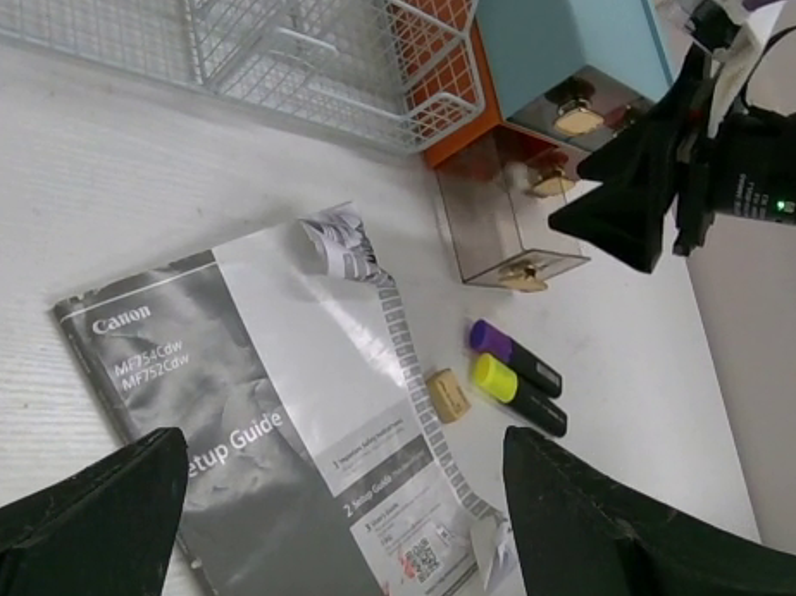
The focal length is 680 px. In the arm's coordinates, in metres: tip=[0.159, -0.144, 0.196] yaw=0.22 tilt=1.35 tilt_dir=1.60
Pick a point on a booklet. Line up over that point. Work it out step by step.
Booklet: pixel (276, 479)
Going straight down, the gripper lands at: (63, 541)
Gap right in the image ≈ 0.099 m
Gap up in the image ≈ 0.039 m
Image right, in the arm's axes = (cos(yaw), sin(yaw)) = (cos(0.22), sin(0.22)) = (0.976, 0.218)
Image up, in the arm's axes = (-sin(yaw), cos(yaw)) = (-0.218, 0.976)
Move = gap right × image right + gap up × image up = 0.099 × (0.976, 0.218) + 0.039 × (-0.218, 0.976) = (0.088, 0.060) m
Target = tip + move = (0.159, -0.144) + (0.088, 0.060) = (0.247, -0.084) m
Length of the move = √(0.088² + 0.060²) = 0.107 m
Lined up to begin with (within 0.02 m)? 0.107 ≥ 0.02, so no
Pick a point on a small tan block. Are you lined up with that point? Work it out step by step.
Small tan block: pixel (450, 398)
Going straight down, the gripper lands at: (63, 541)
Gap right in the image ≈ 0.234 m
Gap up in the image ≈ 0.115 m
Image right, in the arm's axes = (cos(yaw), sin(yaw)) = (cos(0.22), sin(0.22)) = (0.976, 0.218)
Image up, in the arm's axes = (-sin(yaw), cos(yaw)) = (-0.218, 0.976)
Move = gap right × image right + gap up × image up = 0.234 × (0.976, 0.218) + 0.115 × (-0.218, 0.976) = (0.203, 0.163) m
Target = tip + move = (0.159, -0.144) + (0.203, 0.163) = (0.362, 0.019) m
Length of the move = √(0.203² + 0.163²) = 0.260 m
Lined up (within 0.02 m)? 0.260 ≥ 0.02, so no
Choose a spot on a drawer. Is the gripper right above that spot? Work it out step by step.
Drawer: pixel (500, 229)
Going straight down, the gripper lands at: (63, 541)
Gap right in the image ≈ 0.292 m
Gap up in the image ≈ 0.269 m
Image right, in the arm's axes = (cos(yaw), sin(yaw)) = (cos(0.22), sin(0.22)) = (0.976, 0.218)
Image up, in the arm's axes = (-sin(yaw), cos(yaw)) = (-0.218, 0.976)
Move = gap right × image right + gap up × image up = 0.292 × (0.976, 0.218) + 0.269 × (-0.218, 0.976) = (0.226, 0.326) m
Target = tip + move = (0.159, -0.144) + (0.226, 0.326) = (0.385, 0.182) m
Length of the move = √(0.226² + 0.326²) = 0.397 m
Lined up (within 0.02 m)? 0.397 ≥ 0.02, so no
